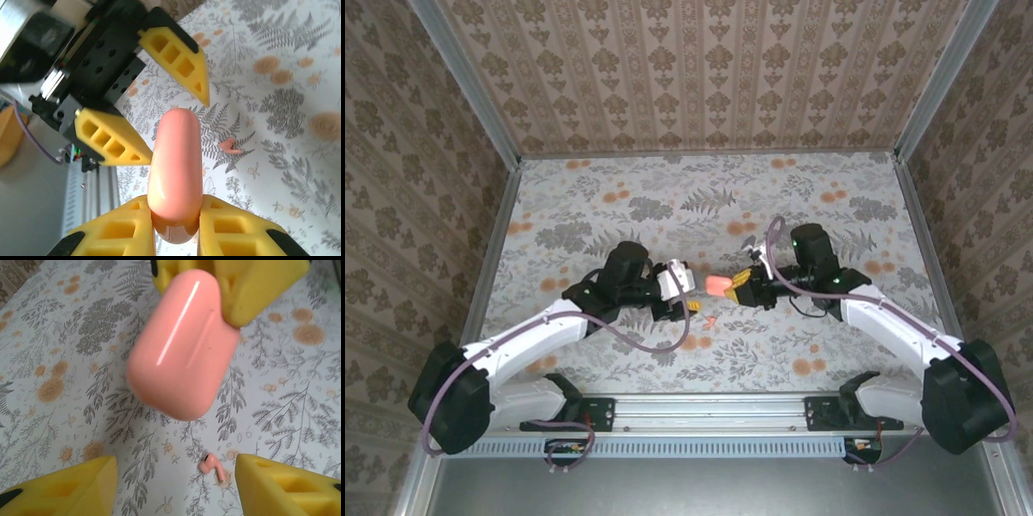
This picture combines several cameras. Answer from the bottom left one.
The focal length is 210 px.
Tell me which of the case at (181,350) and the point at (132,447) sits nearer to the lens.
The case at (181,350)
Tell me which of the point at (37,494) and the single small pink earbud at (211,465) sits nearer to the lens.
The point at (37,494)
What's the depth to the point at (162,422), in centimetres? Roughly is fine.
About 27 centimetres
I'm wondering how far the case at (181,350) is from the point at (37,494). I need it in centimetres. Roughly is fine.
About 6 centimetres
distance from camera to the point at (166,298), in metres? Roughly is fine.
About 0.08 metres
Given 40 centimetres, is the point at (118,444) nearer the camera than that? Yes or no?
Yes
